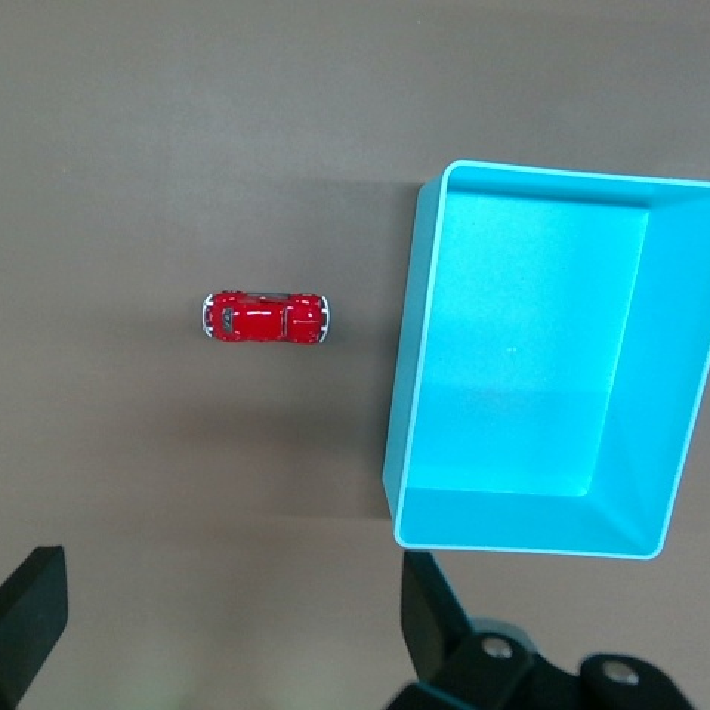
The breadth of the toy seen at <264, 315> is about 4 cm.
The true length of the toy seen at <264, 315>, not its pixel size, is 11 cm.
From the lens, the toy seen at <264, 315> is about 49 cm away.
